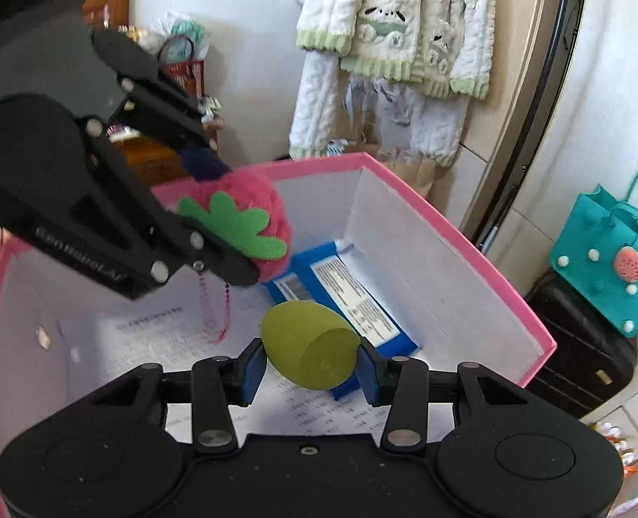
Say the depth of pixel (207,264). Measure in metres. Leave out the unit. 0.133
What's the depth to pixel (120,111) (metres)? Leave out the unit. 0.109
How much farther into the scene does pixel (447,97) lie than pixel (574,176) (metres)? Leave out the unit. 0.248
